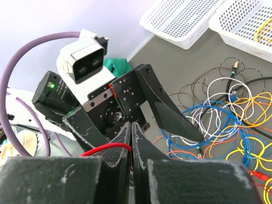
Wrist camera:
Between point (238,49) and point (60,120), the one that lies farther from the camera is point (238,49).
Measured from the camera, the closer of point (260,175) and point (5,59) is point (260,175).
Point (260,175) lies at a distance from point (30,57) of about 815 millimetres.
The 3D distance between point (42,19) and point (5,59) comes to 193 millimetres.
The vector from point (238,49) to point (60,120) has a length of 582 millimetres.
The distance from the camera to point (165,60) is 682 millimetres.
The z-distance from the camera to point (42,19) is 576 millimetres.
